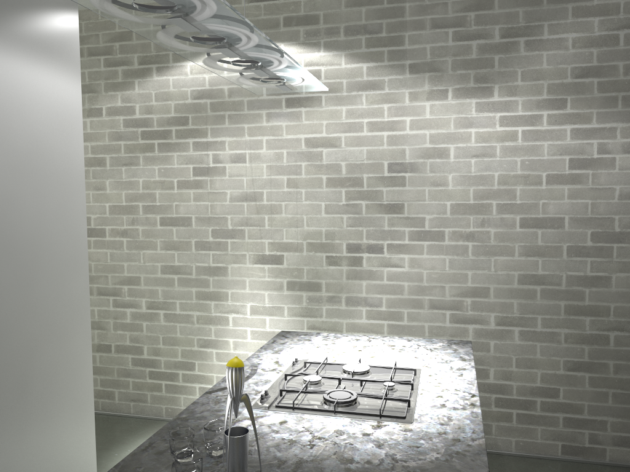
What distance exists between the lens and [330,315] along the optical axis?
12.0 feet

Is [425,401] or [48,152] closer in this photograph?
[425,401]

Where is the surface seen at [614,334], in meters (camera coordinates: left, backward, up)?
(-1.78, -3.24, -0.59)

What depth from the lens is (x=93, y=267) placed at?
4072mm

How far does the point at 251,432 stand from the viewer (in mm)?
1529

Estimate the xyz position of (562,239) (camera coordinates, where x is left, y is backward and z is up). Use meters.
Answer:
(-1.49, -3.27, -0.02)

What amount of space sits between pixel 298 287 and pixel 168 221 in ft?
3.47

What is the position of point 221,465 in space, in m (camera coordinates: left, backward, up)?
(0.23, -1.35, -0.57)

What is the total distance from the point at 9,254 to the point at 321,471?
1707 millimetres

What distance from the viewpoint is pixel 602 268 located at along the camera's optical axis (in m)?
3.23

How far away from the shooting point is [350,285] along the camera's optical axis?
3.61 m

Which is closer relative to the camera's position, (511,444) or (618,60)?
(618,60)

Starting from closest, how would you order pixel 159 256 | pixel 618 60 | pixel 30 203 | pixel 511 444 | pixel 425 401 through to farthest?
pixel 425 401, pixel 30 203, pixel 618 60, pixel 511 444, pixel 159 256

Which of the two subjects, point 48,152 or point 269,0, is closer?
point 48,152

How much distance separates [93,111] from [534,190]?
10.1ft

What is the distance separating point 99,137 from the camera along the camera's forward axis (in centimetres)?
397

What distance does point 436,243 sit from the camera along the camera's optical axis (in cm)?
345

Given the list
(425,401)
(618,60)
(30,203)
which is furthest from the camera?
(618,60)

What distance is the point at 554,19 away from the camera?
3.19m

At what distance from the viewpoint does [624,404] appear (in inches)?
128

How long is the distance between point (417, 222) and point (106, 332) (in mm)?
2440

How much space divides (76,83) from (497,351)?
112 inches

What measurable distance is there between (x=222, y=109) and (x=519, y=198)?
79.7 inches
